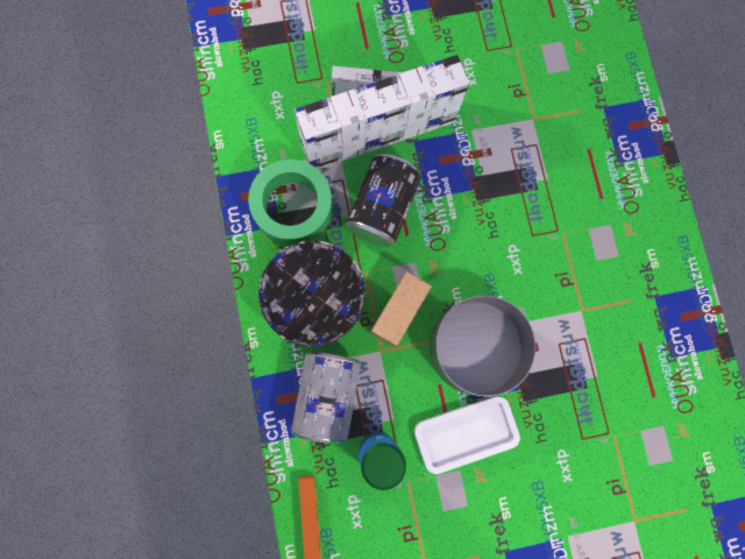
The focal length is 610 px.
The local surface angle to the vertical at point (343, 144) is 0 deg.
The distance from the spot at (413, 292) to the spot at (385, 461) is 226 mm.
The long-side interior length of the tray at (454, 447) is 118 mm.
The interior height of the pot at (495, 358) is 66 mm.
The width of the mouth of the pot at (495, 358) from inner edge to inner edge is 128 mm.
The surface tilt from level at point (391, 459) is 0 deg.
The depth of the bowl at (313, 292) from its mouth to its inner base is 54 mm.
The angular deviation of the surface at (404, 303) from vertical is 90 deg.
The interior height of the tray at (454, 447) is 10 mm.
